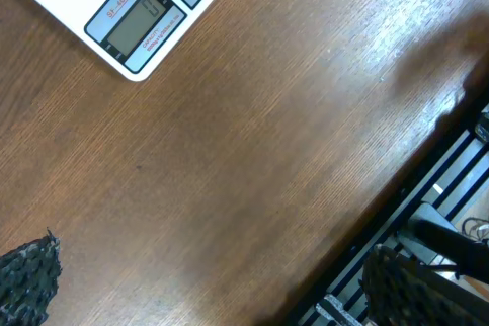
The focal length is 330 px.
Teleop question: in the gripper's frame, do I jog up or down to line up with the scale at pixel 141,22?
up
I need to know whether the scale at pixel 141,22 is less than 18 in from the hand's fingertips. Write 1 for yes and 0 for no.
1
